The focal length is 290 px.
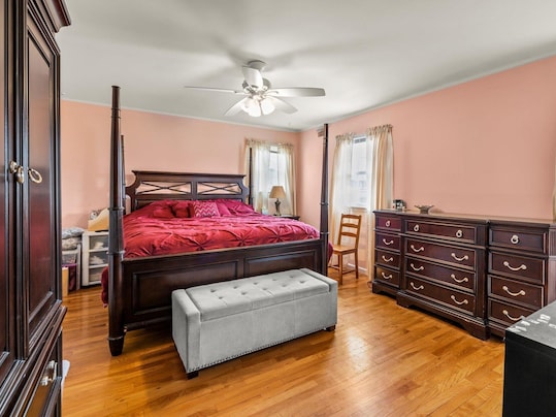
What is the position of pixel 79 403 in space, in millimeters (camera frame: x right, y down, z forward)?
(-1206, 1190, 1866)

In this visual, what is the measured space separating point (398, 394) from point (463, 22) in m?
2.67

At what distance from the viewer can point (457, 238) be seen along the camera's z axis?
2.78m

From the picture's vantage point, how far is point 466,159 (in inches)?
125

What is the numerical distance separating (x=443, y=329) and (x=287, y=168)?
12.8ft

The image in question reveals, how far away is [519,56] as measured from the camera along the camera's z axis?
259cm

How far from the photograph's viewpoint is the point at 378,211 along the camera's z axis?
367cm

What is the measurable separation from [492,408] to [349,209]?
10.9 ft

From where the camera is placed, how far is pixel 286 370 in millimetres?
2160

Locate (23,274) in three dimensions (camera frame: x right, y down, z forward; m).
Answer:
(-0.68, 0.17, 0.82)

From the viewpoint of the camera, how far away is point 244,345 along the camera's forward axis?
2.24 meters

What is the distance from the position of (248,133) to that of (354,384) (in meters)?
4.48

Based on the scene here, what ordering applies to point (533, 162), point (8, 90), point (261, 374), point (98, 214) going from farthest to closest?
point (98, 214), point (533, 162), point (261, 374), point (8, 90)

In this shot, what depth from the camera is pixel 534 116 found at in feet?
8.60

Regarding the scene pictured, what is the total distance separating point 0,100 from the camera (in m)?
0.71

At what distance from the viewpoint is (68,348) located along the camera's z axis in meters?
2.50

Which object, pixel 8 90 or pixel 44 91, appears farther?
pixel 44 91

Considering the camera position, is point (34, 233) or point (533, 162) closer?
point (34, 233)

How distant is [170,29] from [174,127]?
2.68 meters

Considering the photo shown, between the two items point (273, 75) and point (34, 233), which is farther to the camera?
point (273, 75)

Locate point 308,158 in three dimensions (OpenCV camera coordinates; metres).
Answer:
(0.63, -0.99, 5.80)

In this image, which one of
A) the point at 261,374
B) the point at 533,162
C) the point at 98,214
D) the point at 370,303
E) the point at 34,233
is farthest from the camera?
the point at 98,214

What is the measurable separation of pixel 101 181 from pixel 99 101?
1.11m
